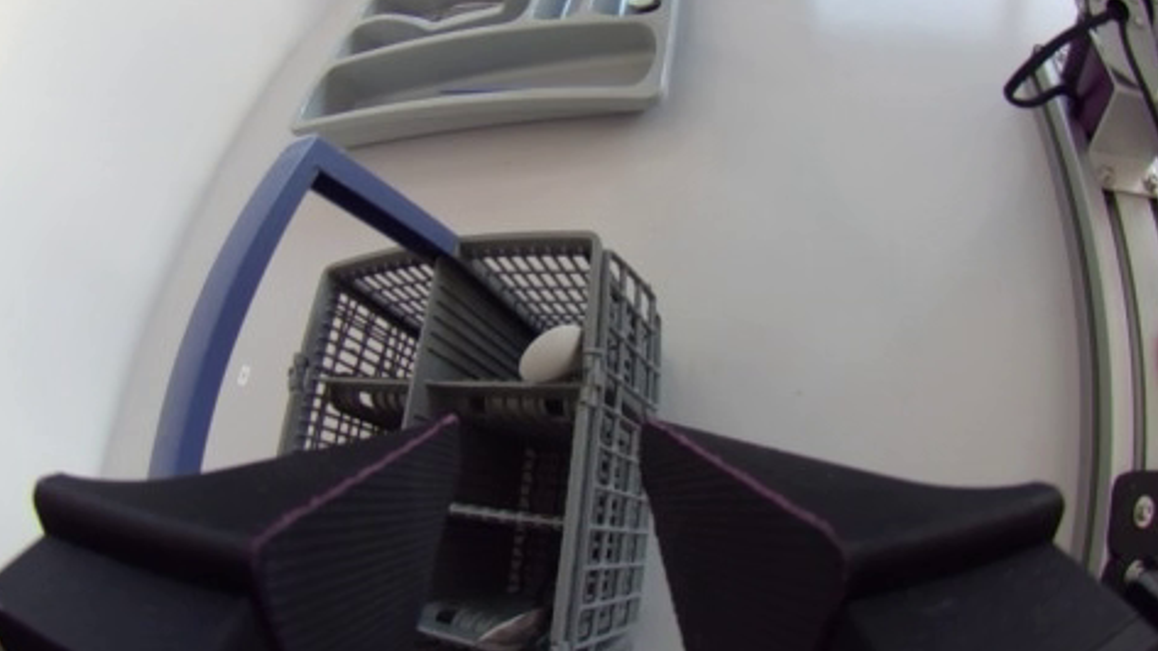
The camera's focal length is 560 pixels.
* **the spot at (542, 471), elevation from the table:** 1.6 centimetres.
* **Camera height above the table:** 29.1 centimetres.
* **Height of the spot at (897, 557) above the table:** 23.8 centimetres.
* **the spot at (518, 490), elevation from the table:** 2.0 centimetres.
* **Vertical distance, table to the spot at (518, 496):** 1.8 centimetres.
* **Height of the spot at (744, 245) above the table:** 0.0 centimetres.
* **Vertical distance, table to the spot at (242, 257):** 21.4 centimetres.
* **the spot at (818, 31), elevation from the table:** 0.0 centimetres.
